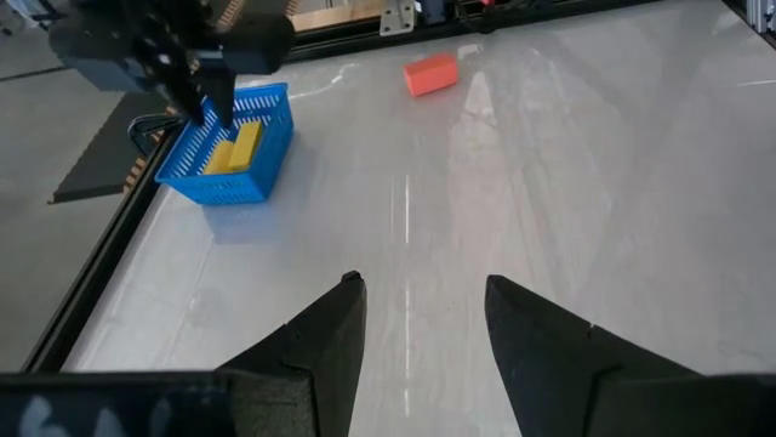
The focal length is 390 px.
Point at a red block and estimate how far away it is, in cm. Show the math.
Pixel: (429, 73)
Edge pixels: (406, 82), (456, 65)
Apparent span = √((456 - 406)² + (82 - 65)²) = 53 px
Actual span ≈ 6.4 cm
Depth = focal length · actual span / apparent span = 390 · 6.4 / 53 = 47.1 cm
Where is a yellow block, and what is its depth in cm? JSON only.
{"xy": [249, 135], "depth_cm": 46.0}
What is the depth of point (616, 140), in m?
0.39
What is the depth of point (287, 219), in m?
0.41
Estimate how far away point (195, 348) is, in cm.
34.0
